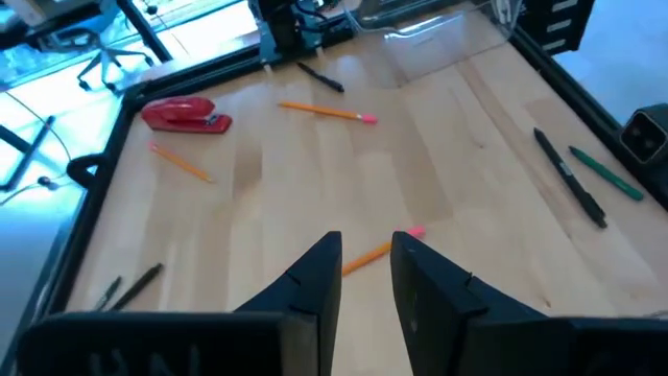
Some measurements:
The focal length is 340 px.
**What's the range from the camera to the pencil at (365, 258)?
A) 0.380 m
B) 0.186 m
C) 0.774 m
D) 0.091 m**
A) 0.380 m

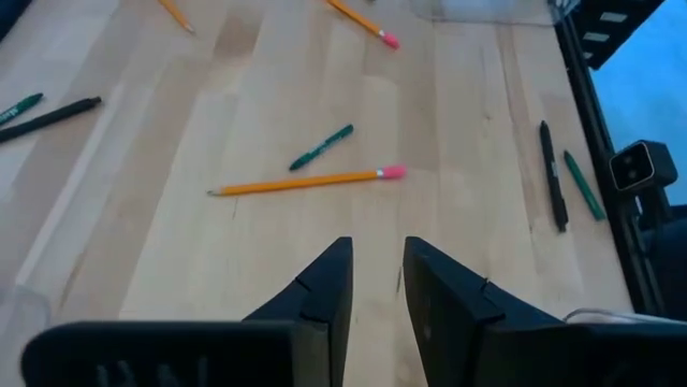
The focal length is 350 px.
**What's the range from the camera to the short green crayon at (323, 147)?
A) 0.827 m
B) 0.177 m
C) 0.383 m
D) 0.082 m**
C) 0.383 m

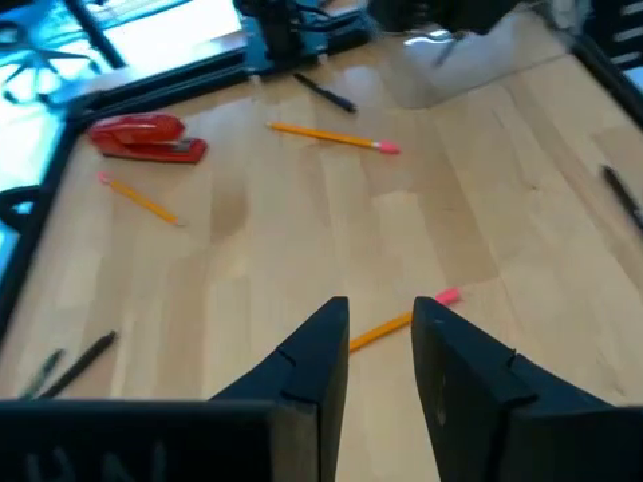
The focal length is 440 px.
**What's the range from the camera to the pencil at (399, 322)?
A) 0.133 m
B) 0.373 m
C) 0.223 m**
B) 0.373 m

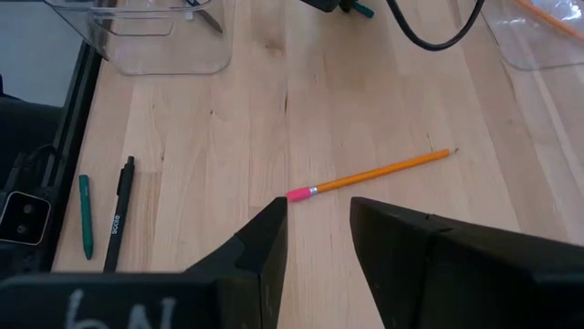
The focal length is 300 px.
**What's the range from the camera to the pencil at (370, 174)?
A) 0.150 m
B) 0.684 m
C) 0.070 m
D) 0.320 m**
D) 0.320 m

